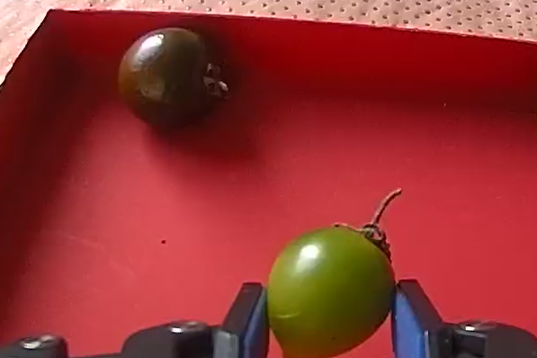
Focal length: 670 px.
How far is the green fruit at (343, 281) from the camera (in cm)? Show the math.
Physical span ≈ 2.7 cm
Endpoints: (319, 228), (369, 337)
Span in pixels = √((369 − 319)² + (337 − 228)²) = 120 px
Depth = focal length × physical span / span in pixels = 670 × 2.7 / 120 = 15.1 cm
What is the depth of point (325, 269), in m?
0.14
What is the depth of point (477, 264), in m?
0.22
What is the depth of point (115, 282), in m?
0.21
